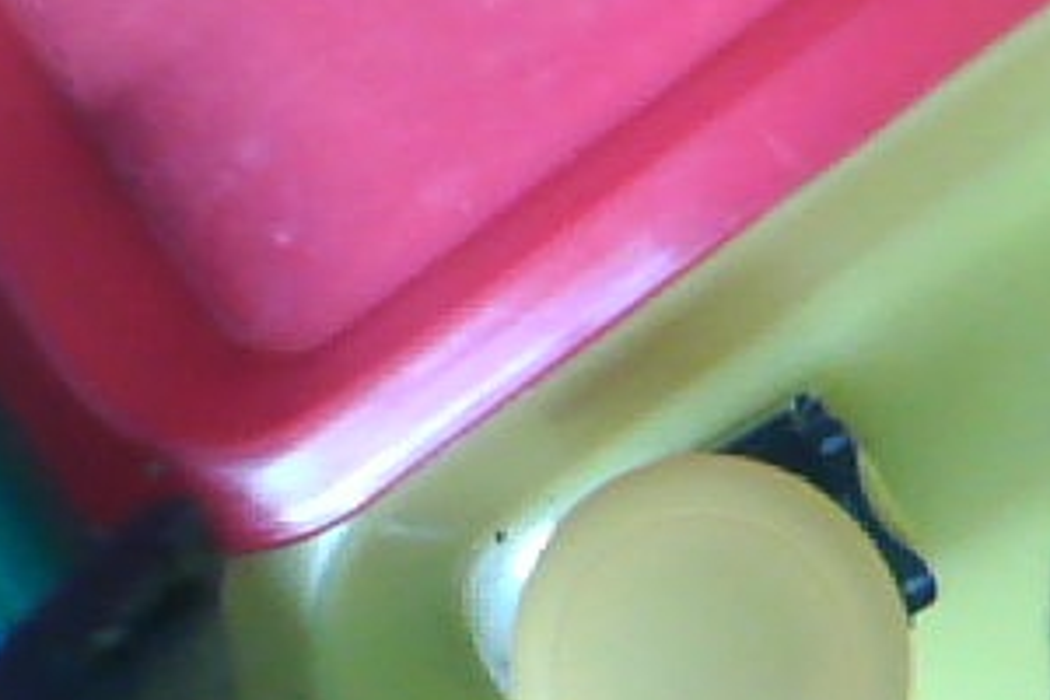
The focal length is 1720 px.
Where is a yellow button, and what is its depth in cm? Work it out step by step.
Location: (715, 642)
Opposite edges: (512, 659), (911, 659)
Apparent size = 911 - 512 = 399 px
Physical size: about 3.8 cm
Distance = focal length * physical size / apparent size = 1720 * 3.8 / 399 = 16.4 cm
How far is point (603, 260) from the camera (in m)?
0.21
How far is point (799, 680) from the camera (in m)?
0.16
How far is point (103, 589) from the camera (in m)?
0.10
